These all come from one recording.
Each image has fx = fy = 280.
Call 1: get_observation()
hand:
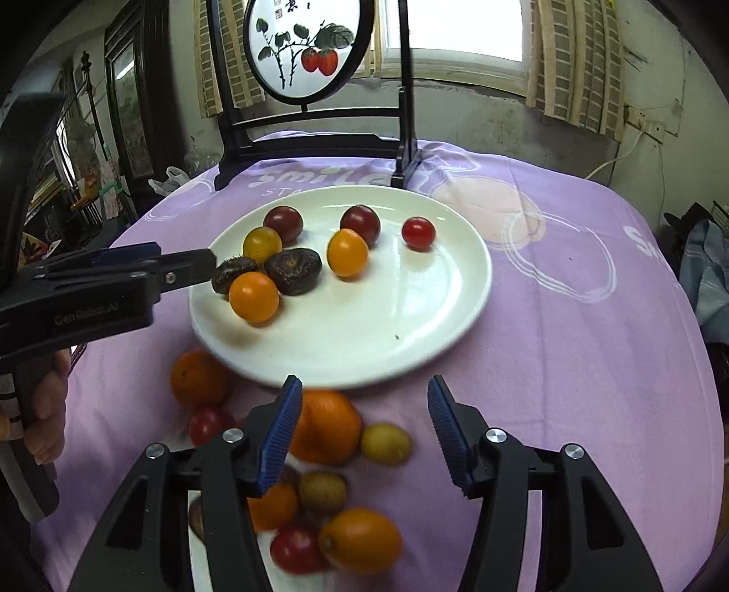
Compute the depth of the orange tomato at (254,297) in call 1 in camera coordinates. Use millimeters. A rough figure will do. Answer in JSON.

{"result_mm": 187}

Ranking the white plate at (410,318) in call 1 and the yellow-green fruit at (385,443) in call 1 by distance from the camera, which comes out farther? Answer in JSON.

{"result": "white plate"}

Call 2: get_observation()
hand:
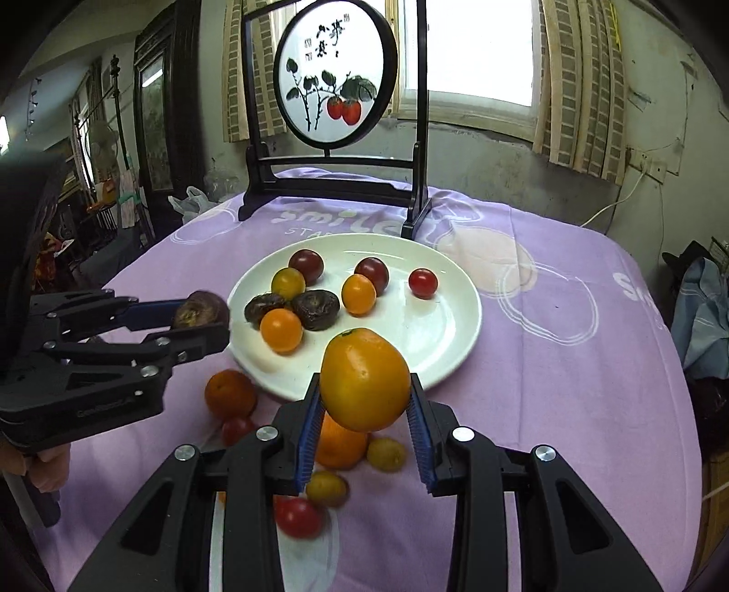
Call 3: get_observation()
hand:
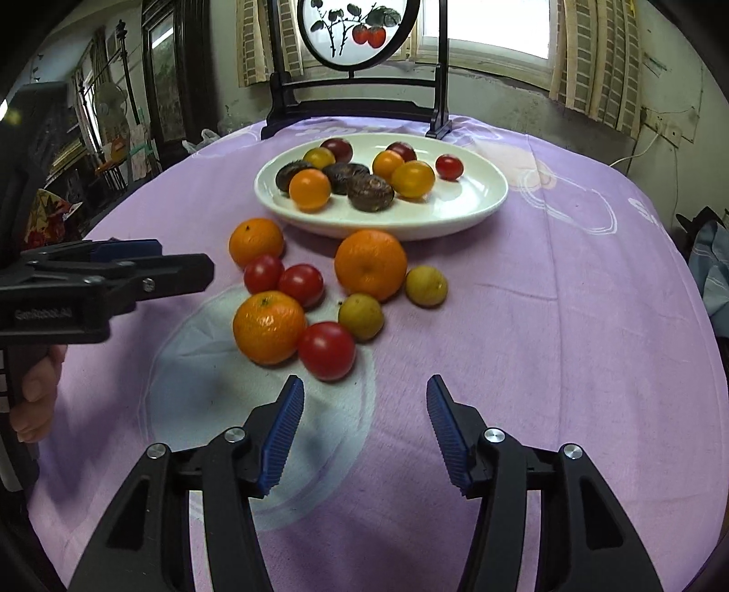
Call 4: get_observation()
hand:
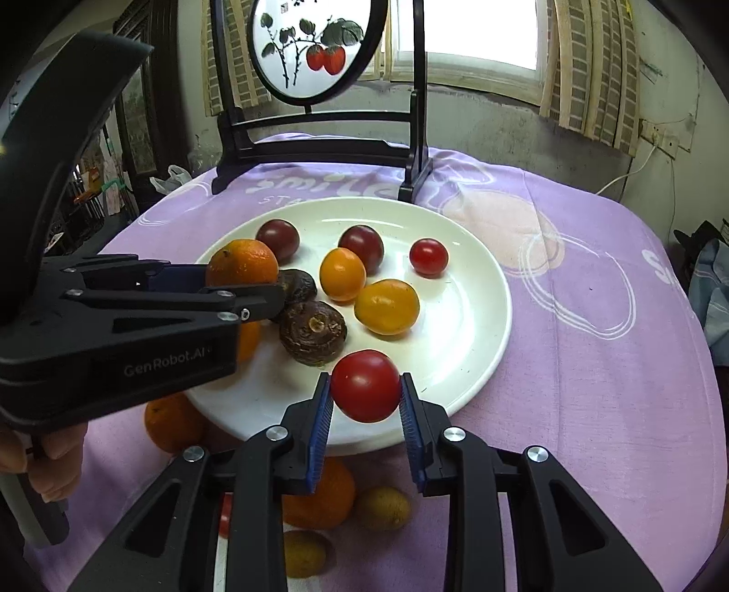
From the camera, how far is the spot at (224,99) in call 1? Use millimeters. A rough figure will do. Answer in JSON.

{"result_mm": 363}

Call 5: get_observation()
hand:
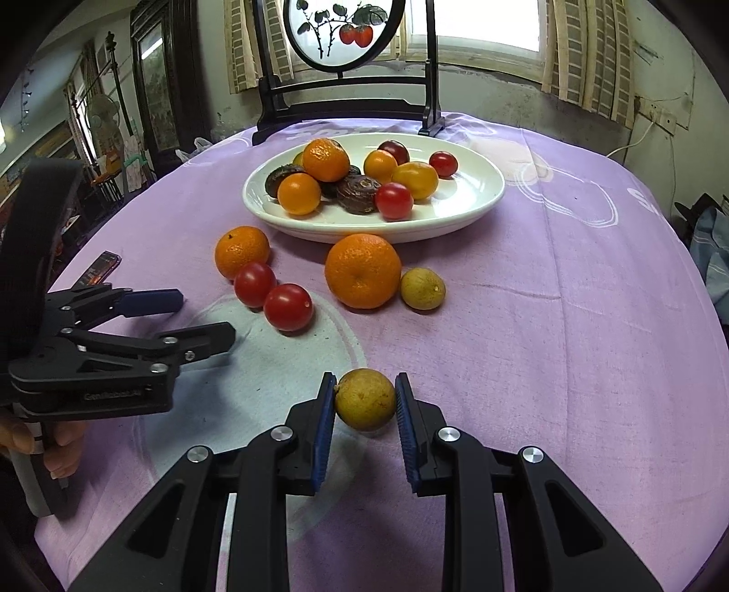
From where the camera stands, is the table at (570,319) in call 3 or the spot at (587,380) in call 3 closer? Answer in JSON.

{"result": "spot at (587,380) in call 3"}

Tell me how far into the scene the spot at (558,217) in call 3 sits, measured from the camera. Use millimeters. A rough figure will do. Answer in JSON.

{"result_mm": 242}

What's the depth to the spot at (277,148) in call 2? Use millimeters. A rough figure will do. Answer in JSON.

{"result_mm": 1108}

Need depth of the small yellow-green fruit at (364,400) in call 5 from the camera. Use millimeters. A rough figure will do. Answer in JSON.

{"result_mm": 102}

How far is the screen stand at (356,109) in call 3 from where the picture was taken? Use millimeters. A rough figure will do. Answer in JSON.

{"result_mm": 435}

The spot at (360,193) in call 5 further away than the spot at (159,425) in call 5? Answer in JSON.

{"result": true}

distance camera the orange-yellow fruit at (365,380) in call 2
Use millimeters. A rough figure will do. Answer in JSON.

{"result_mm": 94}

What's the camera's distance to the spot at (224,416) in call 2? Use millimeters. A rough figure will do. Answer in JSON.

{"result_mm": 189}

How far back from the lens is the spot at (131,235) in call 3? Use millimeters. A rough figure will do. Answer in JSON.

{"result_mm": 273}

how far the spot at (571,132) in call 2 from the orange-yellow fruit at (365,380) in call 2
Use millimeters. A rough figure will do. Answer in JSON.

{"result_mm": 876}

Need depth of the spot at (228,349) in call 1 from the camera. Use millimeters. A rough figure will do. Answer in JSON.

{"result_mm": 169}

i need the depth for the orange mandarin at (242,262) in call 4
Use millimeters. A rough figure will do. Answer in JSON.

{"result_mm": 136}

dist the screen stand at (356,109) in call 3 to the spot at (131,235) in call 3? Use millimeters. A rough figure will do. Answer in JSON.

{"result_mm": 441}

